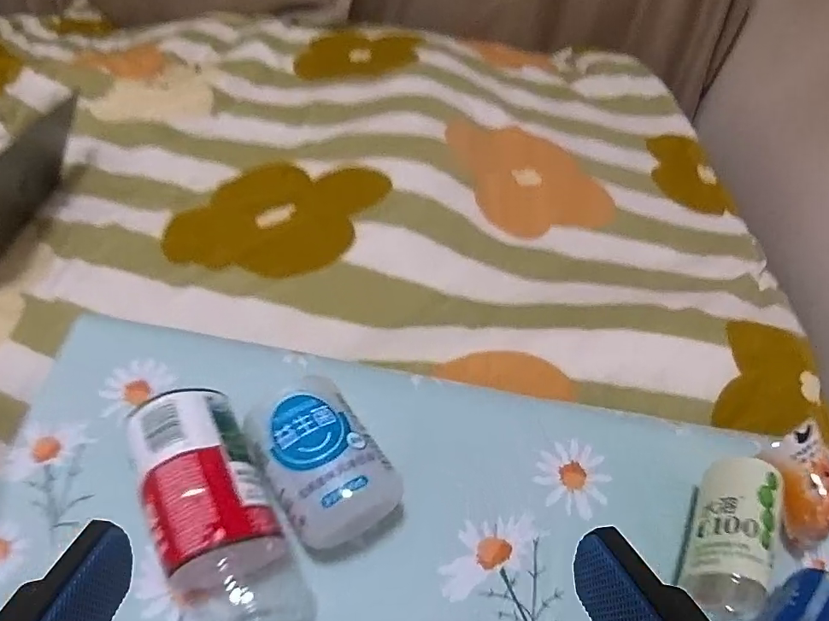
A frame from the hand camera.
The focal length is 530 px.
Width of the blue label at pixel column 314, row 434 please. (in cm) 4.0 cm
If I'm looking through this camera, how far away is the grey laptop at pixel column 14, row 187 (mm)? 596 mm
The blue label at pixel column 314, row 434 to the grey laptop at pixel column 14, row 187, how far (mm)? 643 mm
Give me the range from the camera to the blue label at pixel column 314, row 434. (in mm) 258 mm
